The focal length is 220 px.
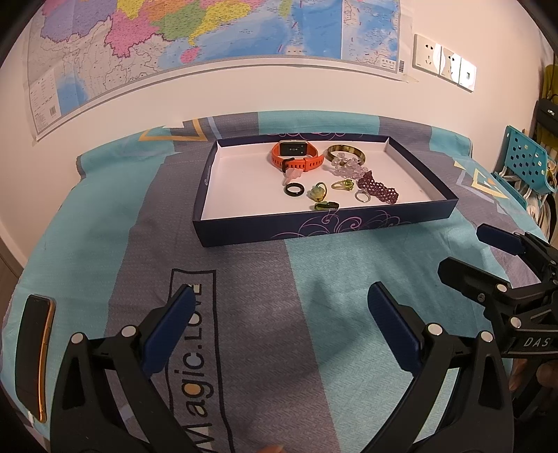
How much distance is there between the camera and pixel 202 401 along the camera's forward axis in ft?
0.309

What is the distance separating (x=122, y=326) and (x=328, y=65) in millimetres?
484

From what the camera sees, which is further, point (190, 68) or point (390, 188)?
point (190, 68)

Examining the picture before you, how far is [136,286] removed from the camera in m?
0.153

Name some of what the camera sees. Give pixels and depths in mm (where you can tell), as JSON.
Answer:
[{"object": "clear bead bracelet", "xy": [349, 169]}, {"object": "blue perforated chair", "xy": [527, 157]}, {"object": "phone", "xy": [33, 355]}, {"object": "black ring", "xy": [295, 190]}, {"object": "dark blue box lid", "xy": [314, 228], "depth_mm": 192}, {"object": "purple bead bracelet", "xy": [378, 188]}]

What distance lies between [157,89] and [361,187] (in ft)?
1.306

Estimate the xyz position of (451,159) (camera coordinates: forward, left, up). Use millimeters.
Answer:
(359, -392, 150)

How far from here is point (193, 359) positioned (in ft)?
0.382

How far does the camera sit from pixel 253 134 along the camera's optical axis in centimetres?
37.6

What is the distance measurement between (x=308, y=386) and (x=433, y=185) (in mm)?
285

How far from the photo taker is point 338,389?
10.4cm

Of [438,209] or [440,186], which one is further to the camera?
[440,186]

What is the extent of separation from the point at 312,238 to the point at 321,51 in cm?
35.2

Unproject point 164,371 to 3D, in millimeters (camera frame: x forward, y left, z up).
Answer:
(105, 80, -101)

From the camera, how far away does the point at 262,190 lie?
25.0 centimetres

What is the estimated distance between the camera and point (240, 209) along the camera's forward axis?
225 millimetres

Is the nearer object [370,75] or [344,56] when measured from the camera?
[344,56]

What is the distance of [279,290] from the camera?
0.526 ft
